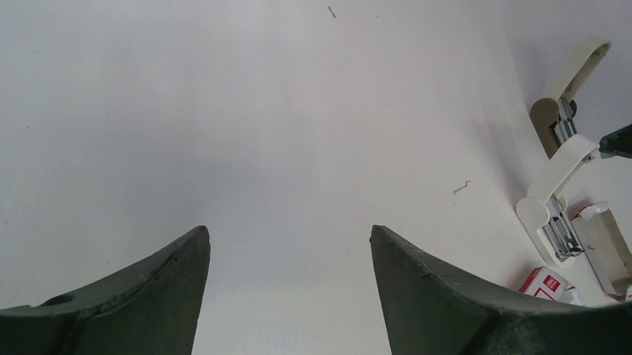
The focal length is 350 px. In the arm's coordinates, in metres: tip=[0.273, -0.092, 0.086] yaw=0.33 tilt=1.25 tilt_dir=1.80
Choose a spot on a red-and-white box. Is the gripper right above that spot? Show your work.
Red-and-white box: pixel (545, 284)
Where the gripper would land: (258, 263)
Gap right in the image ≈ 0.217 m
Gap up in the image ≈ -0.012 m
Image right, in the arm's axes = (cos(yaw), sin(yaw)) = (cos(0.33), sin(0.33)) = (0.946, 0.324)
Image up, in the arm's axes = (-sin(yaw), cos(yaw)) = (-0.324, 0.946)
Move = gap right × image right + gap up × image up = 0.217 × (0.946, 0.324) + (-0.012) × (-0.324, 0.946) = (0.209, 0.059) m
New position = tip + move = (0.273, -0.092) + (0.209, 0.059) = (0.482, -0.033) m
Distance to move = √(0.209² + 0.059²) = 0.217 m
Lined up (within 0.02 m)? 0.217 ≥ 0.02, so no
